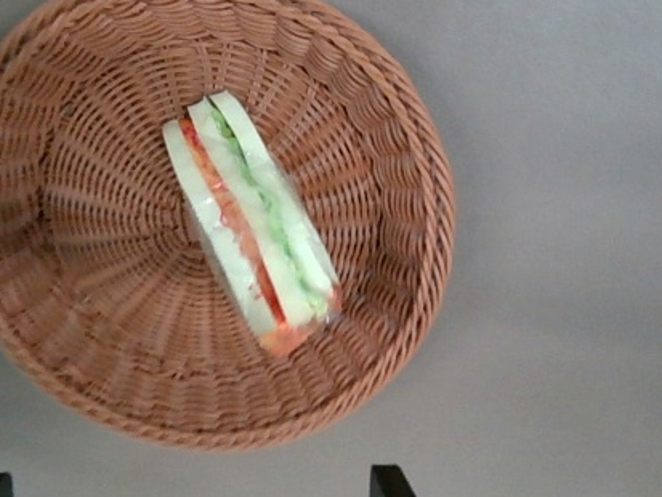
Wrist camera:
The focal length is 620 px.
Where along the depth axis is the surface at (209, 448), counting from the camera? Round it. I'd say 16 inches.
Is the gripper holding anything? No, the gripper isn't holding or touching anything.
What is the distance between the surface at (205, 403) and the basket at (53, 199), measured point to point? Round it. Estimated: 7 inches.
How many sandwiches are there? Just one.
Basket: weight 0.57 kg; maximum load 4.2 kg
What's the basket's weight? 0.57 kg
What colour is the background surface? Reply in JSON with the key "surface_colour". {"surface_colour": "grey"}
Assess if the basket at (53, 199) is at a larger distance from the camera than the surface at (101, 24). Yes.
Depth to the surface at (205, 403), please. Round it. It's roughly 16 inches from the lens.
